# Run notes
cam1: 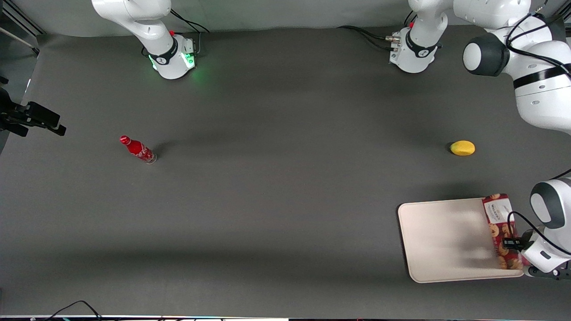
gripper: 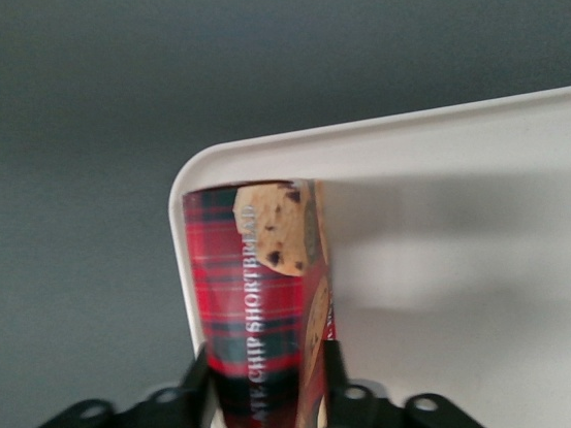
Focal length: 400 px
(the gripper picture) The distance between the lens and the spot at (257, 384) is 126 millimetres.
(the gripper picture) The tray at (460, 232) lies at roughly 186 millimetres from the camera.
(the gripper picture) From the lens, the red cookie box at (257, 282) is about 123 millimetres away.
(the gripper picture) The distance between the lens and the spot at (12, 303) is 236 millimetres.
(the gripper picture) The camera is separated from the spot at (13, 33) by 219 millimetres.
